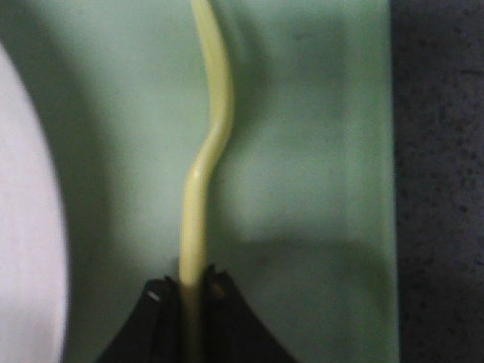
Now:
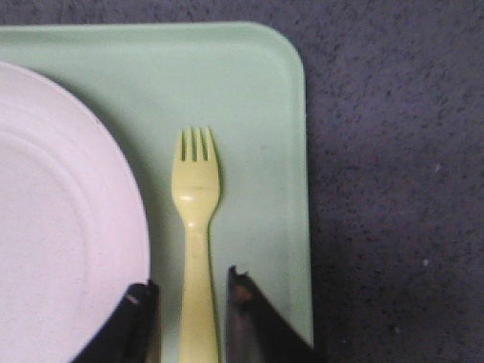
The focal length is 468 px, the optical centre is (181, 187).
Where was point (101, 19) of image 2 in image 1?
out of view
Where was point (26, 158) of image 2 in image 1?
out of view
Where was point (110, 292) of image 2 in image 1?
[14, 319]
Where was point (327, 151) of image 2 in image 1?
[422, 41]
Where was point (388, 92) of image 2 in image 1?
out of view
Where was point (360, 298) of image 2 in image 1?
[480, 319]
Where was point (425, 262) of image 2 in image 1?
out of view
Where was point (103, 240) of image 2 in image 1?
out of view
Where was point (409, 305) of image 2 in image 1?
out of view
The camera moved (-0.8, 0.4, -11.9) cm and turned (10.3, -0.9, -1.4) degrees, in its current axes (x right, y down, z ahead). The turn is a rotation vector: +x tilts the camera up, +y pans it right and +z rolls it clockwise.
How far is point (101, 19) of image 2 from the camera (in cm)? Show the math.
Match in image 1: out of view, so can't triangulate
Depth by eye ≈ 29.0 cm
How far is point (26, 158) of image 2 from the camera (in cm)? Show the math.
Match in image 1: out of view, so can't triangulate
Depth by eye ≈ 26.5 cm
